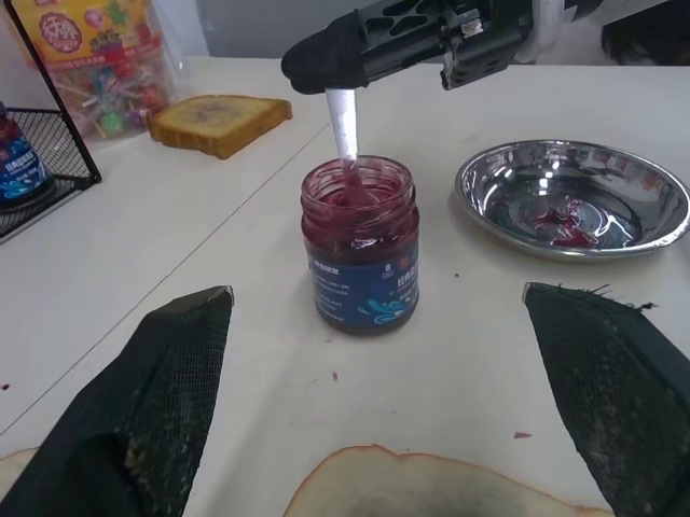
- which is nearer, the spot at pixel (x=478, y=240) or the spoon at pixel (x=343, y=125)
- That would be the spoon at pixel (x=343, y=125).
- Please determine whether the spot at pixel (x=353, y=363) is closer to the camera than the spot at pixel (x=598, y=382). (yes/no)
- no
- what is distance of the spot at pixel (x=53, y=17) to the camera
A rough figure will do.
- It's about 41 centimeters away.
